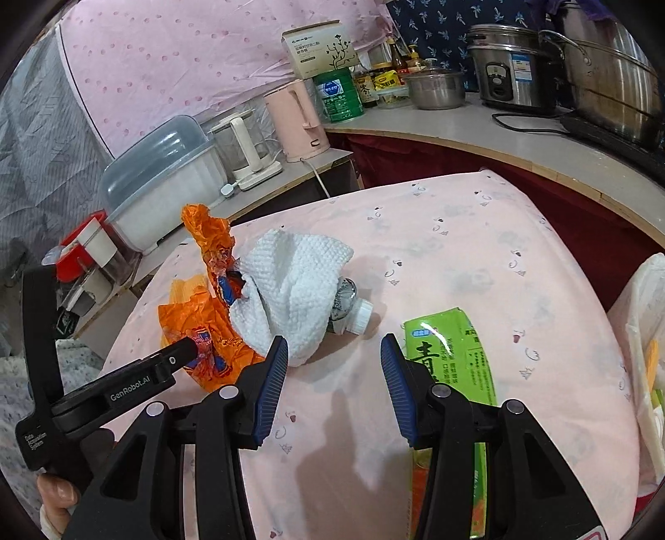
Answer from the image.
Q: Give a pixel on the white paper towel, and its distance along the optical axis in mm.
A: [291, 287], 169 mm
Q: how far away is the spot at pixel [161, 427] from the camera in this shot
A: approximately 55 mm
